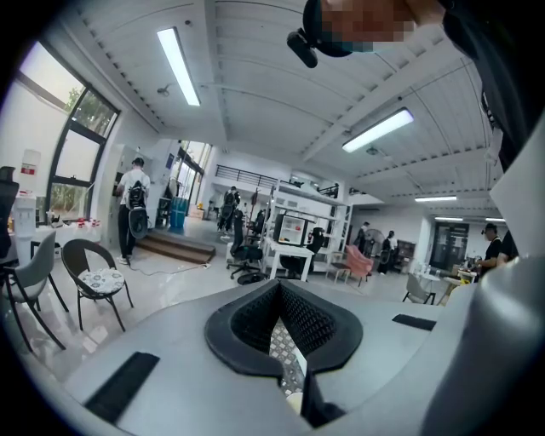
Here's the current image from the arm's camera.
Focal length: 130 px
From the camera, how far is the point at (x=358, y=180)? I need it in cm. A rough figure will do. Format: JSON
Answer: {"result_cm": 342}
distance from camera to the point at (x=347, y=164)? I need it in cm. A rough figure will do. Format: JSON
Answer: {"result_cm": 293}
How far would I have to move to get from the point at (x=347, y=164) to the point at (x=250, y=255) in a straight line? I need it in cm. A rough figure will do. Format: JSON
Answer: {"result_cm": 314}
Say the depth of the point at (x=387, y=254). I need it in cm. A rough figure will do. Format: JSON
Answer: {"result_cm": 356}
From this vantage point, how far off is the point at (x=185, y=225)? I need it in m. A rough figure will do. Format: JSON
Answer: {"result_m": 3.65}
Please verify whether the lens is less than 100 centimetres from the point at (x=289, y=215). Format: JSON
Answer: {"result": false}
